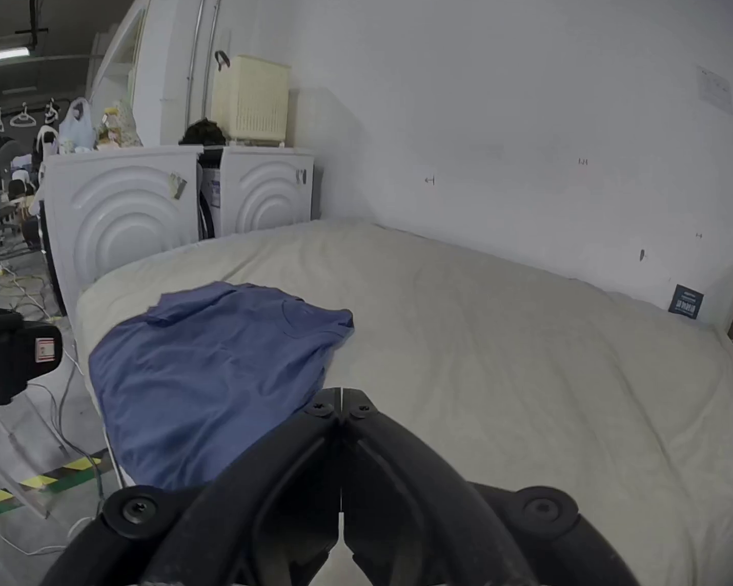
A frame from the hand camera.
Input: How far off is the spot at (x=471, y=193) from whoever took this picture? [metres] Round it. Digits only.
Output: 1.15
Input: When you look at this picture and think about how far things are from the camera, which would you say is nearer, the spot at (x=289, y=445) or the spot at (x=467, y=72)?
Output: spot at (x=289, y=445)
Input: For this image, determine the depth of the spot at (x=273, y=252). [metres] Round it. Digits only.
Output: 0.83
Input: What distance separates the spot at (x=309, y=28) from the camera? [metres] Round it. Digits only.
Output: 1.24
